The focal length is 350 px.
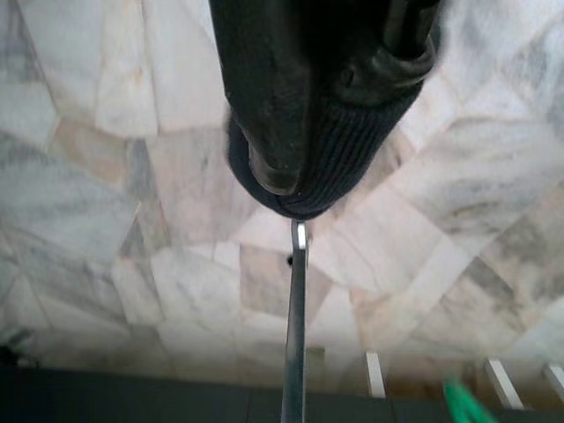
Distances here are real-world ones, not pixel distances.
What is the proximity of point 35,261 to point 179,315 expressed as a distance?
0.443 metres

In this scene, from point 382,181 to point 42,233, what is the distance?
91.7cm

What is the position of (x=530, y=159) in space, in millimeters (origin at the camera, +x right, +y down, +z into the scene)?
(546, -125, 784)

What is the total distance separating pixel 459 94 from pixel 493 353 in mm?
851

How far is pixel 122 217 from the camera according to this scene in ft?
3.062

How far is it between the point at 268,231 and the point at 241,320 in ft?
1.151

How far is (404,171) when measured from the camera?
81.1 cm

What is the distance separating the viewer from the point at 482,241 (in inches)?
35.45

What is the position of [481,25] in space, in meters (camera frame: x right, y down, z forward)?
(0.359, -0.346, 0.646)

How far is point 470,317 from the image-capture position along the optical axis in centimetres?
104.3

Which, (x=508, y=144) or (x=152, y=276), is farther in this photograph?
(x=152, y=276)

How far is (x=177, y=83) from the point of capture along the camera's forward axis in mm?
746

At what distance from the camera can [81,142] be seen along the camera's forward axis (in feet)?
2.765

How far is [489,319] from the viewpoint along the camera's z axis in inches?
40.95

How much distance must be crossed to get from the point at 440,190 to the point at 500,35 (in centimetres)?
32.8

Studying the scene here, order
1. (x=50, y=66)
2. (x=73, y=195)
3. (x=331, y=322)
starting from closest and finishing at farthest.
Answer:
1. (x=50, y=66)
2. (x=73, y=195)
3. (x=331, y=322)

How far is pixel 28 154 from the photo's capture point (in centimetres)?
86.9

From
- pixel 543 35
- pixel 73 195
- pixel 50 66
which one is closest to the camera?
pixel 543 35

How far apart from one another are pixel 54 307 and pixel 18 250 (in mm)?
225

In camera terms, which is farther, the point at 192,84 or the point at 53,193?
the point at 53,193

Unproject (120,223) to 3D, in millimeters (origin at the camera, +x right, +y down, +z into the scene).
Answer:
(-434, 18, 943)

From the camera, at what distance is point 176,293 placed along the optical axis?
106.3cm
